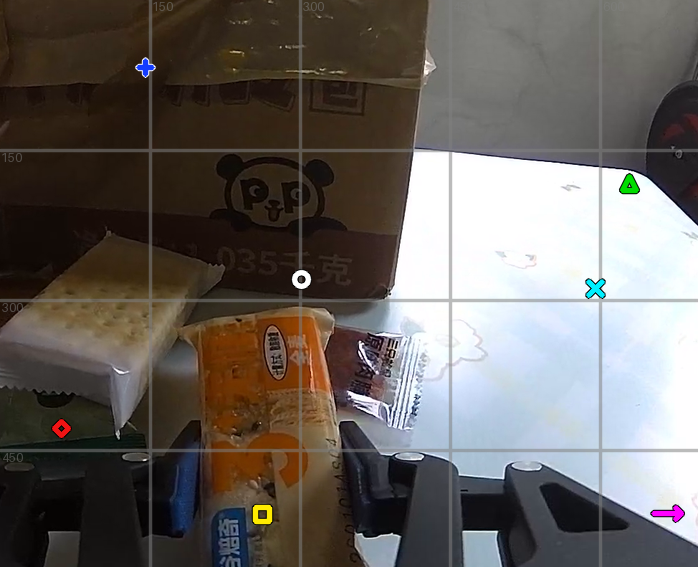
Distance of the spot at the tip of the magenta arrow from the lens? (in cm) 15
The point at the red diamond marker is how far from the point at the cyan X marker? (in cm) 26
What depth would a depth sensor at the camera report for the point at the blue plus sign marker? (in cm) 18
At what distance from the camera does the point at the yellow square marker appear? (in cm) 10
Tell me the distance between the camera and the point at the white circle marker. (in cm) 23
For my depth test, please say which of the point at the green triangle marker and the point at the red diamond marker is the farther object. point at the green triangle marker
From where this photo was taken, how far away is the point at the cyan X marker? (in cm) 27
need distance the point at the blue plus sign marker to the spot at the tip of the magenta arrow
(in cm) 26
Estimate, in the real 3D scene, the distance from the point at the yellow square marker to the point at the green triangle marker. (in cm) 45
